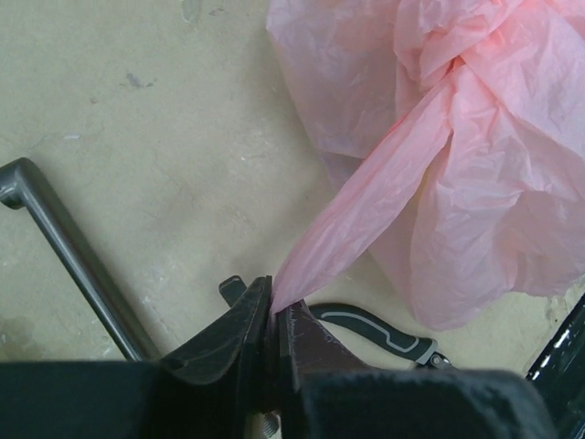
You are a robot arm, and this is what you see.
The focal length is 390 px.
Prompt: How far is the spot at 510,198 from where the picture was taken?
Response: From where the picture was taken, the spot at 510,198 is about 6.1 inches away.

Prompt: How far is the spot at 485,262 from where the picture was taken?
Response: From where the picture was taken, the spot at 485,262 is about 6.9 inches away.

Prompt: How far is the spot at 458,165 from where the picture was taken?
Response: From where the picture was taken, the spot at 458,165 is about 5.8 inches away.

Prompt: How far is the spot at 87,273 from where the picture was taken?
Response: From where the picture was taken, the spot at 87,273 is about 9.2 inches away.

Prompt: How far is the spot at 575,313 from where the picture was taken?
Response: From where the picture was taken, the spot at 575,313 is about 12.4 inches away.

